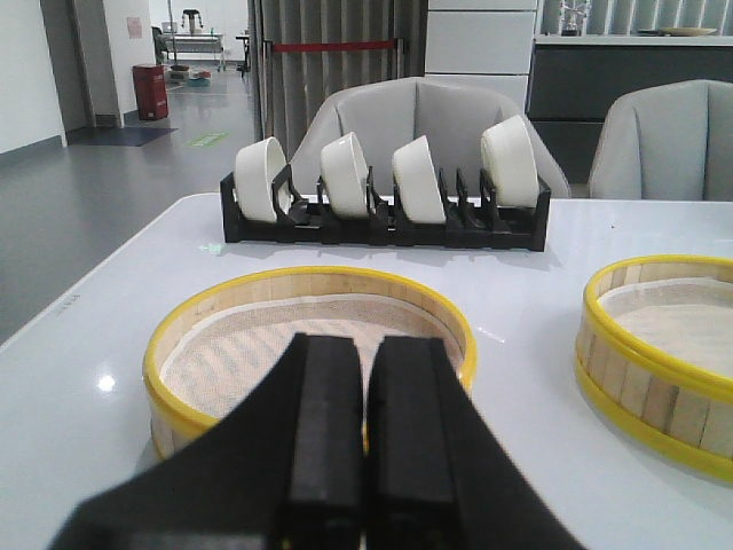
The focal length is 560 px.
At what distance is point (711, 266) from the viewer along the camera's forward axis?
1.684ft

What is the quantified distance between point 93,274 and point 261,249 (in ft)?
0.625

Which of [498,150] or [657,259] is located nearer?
[657,259]

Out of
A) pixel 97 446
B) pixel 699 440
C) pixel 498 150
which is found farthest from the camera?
pixel 498 150

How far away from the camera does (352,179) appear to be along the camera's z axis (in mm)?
693

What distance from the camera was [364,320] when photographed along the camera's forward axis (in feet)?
1.562

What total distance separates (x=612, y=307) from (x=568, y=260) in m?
0.204

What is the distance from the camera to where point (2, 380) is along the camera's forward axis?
44.4 cm

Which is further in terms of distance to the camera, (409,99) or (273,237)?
(409,99)

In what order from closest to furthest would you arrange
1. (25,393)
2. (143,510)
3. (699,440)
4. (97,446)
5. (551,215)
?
(143,510)
(699,440)
(97,446)
(25,393)
(551,215)

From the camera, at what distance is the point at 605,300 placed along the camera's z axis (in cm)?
48.1

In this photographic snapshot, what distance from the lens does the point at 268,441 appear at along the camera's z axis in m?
0.079

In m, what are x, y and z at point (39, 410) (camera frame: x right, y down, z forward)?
(-0.238, 0.117, 0.411)

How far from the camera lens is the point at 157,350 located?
375 millimetres

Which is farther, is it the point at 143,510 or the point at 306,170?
the point at 306,170

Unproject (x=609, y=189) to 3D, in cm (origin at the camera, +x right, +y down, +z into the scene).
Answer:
(42.9, -10.6, 100.0)

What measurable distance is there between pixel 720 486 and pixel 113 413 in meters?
0.407

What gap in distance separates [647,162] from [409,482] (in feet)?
3.698

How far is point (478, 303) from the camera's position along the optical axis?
0.574 meters

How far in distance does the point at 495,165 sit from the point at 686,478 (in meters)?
0.418

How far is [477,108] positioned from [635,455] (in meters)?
0.782

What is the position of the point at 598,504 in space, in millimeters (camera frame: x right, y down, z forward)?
(136, 150, 334)

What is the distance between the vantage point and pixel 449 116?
3.460 feet
